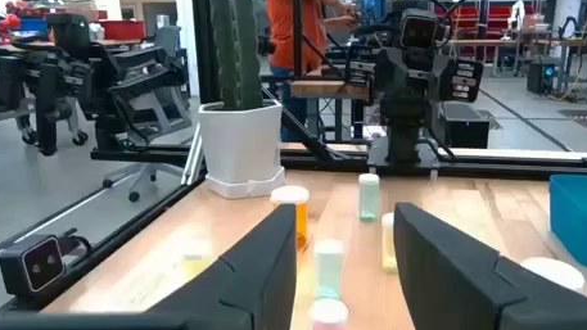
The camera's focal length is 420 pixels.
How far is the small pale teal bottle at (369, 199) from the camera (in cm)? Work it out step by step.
Physical size ≈ 6.7 cm
Opposite edges: (369, 173), (369, 220)
Size in pixels = 220 - 173 = 47 px
Depth = focal length · physical size / size in pixels = 420 · 6.7 / 47 = 59.9 cm
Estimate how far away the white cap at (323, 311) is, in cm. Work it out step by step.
Physical size ≈ 2.7 cm
Opposite edges: (310, 311), (347, 311)
Size in pixels = 347 - 310 = 37 px
Depth = focal length · physical size / size in pixels = 420 · 2.7 / 37 = 30.6 cm
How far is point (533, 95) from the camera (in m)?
5.48
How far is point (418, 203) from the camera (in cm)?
63.9
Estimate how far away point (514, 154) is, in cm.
80.3
